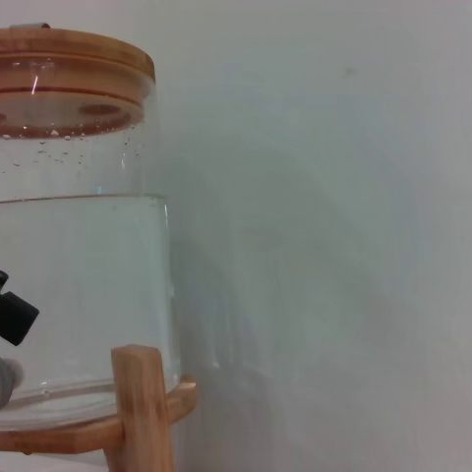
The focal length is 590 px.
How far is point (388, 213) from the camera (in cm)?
42.1
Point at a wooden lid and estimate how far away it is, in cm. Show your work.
Position in the image: (37, 80)
Endpoints: (41, 24), (41, 138)
Size in pixels = 138 - 24 = 114 px
Actual size ≈ 6.2 cm
Depth = focal length × actual size / size in pixels = 590 × 6.2 / 114 = 32.1 cm
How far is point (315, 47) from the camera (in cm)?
44.2
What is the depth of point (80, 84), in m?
0.349
